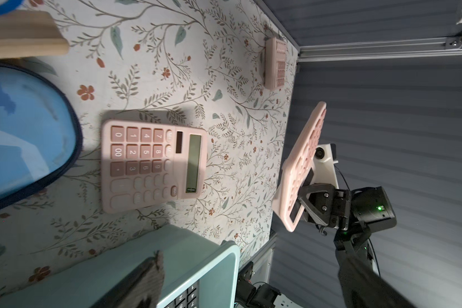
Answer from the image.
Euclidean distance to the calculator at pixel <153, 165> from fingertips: 23.3 cm
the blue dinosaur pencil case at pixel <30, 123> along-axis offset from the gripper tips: 9.4 cm
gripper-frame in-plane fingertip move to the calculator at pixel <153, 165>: 14.0 cm left; 4.5 cm down
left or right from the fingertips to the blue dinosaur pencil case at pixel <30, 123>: left
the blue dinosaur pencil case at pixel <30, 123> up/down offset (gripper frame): 4.1 cm up
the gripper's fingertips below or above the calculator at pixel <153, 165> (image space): below
